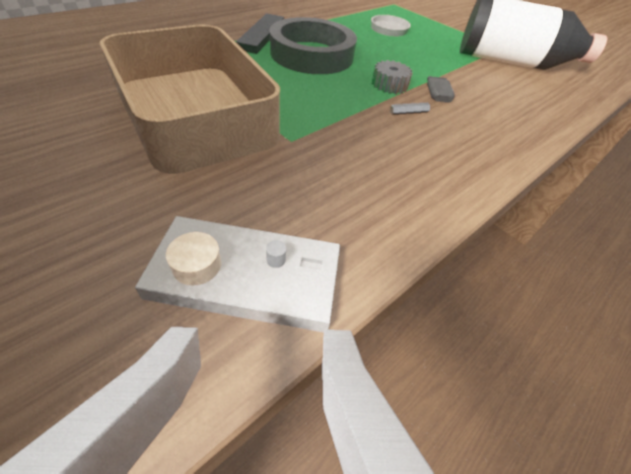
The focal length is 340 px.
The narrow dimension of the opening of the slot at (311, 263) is 0.3 inches.
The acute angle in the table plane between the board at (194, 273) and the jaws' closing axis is 8°.
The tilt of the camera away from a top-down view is 40°.
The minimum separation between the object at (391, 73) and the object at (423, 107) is 1.2 inches.
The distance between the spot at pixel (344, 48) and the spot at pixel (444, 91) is 4.6 inches.
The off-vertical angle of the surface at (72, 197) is 90°.
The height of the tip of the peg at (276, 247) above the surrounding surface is 0.5 inches.
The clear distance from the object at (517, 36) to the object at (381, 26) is 2.9 inches.
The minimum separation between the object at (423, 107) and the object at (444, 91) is 0.8 inches.
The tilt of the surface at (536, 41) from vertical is 8°.
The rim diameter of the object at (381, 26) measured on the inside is 2.0 inches.
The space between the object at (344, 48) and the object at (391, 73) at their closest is 1.4 inches.
